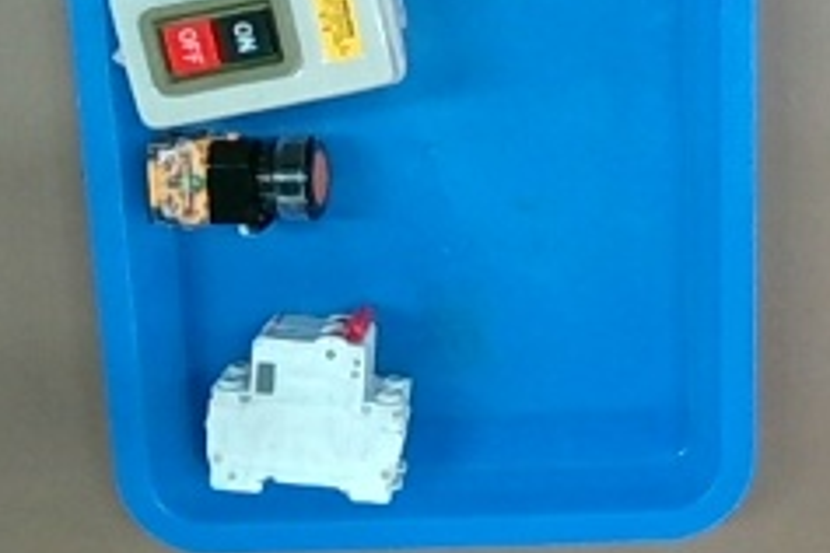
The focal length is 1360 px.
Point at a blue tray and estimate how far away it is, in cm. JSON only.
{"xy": [541, 215], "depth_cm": 56.9}
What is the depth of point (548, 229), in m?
0.571
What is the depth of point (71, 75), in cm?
55.0
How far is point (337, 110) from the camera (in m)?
0.557
